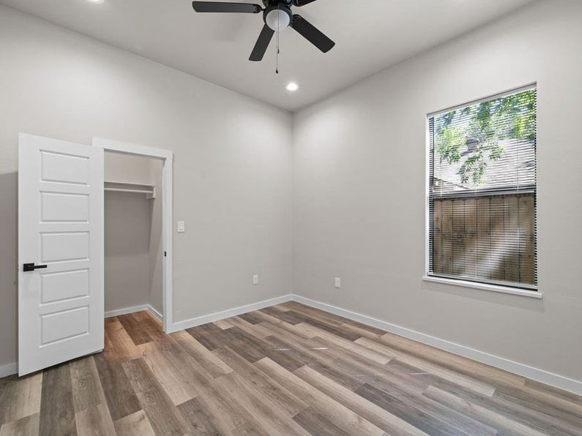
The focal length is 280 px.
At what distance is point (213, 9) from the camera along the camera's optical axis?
2.08 metres

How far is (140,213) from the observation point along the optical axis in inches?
166

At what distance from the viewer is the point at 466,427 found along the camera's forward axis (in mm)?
1849

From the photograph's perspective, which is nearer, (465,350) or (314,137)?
(465,350)

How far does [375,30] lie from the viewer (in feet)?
8.98

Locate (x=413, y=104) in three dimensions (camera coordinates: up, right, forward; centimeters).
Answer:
(126, 137, 318)

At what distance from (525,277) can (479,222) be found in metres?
0.59

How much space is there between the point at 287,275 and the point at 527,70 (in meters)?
3.75

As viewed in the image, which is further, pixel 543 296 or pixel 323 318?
pixel 323 318

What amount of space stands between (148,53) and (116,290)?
3096 mm

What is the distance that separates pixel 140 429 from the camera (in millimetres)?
1808

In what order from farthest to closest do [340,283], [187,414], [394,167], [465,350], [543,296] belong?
[340,283]
[394,167]
[465,350]
[543,296]
[187,414]

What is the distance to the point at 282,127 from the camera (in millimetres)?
4612

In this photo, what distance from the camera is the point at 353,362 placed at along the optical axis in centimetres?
268

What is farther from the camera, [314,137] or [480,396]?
[314,137]

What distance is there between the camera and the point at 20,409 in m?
1.98

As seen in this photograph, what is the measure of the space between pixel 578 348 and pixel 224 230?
3.64 meters

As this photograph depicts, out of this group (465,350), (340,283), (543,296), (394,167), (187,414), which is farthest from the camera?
(340,283)

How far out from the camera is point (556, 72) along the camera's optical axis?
7.54 feet

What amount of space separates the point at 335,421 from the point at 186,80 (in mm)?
3849

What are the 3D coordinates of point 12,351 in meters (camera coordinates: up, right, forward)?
(-1.15, -2.40, 2.42)

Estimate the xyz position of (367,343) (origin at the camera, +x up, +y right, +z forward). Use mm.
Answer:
(-1357, 821, 3075)

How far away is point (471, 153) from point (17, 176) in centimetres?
417
